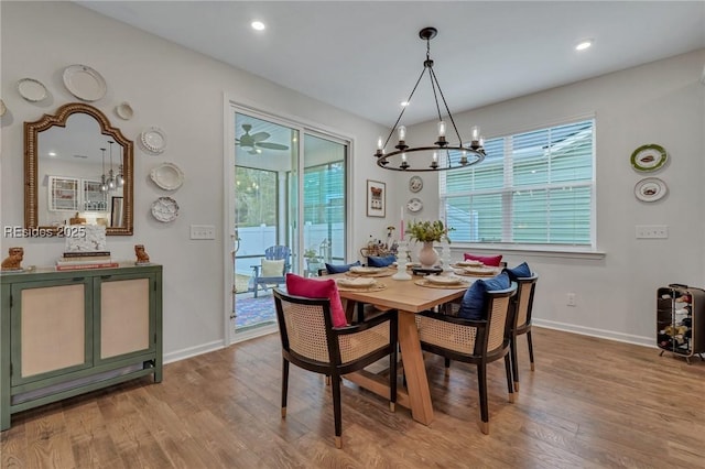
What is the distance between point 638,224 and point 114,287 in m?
4.64

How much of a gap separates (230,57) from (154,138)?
42.2 inches

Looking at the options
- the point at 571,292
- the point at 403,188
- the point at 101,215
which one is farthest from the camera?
the point at 403,188

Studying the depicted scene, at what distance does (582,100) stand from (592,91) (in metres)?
0.11

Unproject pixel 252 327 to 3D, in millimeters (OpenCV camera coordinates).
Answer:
(-1088, 1016, 3541)

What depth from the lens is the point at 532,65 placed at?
10.6 ft

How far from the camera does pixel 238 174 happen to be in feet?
11.2

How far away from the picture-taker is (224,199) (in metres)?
3.17

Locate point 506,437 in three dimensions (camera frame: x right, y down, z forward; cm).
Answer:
(84, 111, 177)

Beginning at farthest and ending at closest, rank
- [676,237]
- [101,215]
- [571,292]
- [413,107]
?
[413,107] → [571,292] → [676,237] → [101,215]

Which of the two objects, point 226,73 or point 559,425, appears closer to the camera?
point 559,425

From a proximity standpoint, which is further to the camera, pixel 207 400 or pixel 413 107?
pixel 413 107

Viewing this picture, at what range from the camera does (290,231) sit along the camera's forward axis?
155 inches

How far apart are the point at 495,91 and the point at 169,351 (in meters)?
4.36

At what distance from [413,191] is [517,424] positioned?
3.64 metres

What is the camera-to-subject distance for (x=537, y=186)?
12.9ft

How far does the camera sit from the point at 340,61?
315cm

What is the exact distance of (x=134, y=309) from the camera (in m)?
2.33

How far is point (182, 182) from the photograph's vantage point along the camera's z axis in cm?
287

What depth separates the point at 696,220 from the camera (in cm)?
296

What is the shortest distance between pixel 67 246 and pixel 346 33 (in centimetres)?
264

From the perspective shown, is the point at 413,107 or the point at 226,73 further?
the point at 413,107

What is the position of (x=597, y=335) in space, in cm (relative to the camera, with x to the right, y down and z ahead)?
(262, 108, 347)
